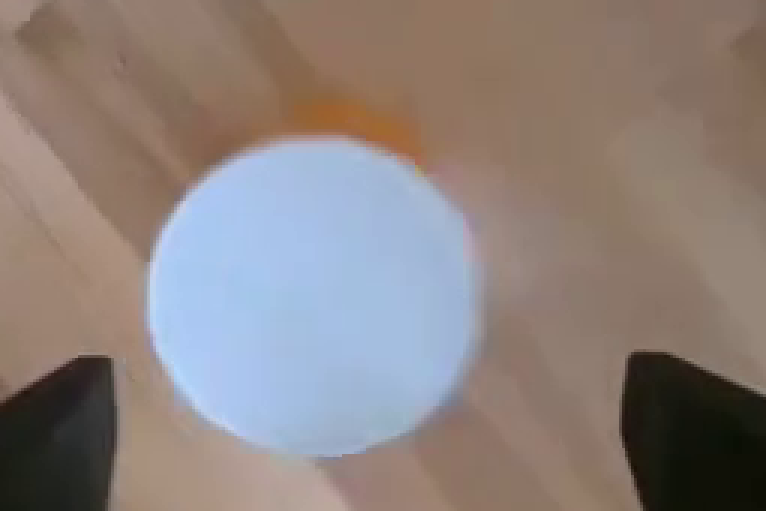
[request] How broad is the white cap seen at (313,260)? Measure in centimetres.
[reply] 4.2 centimetres
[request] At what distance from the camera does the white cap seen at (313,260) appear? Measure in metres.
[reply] 0.123 metres
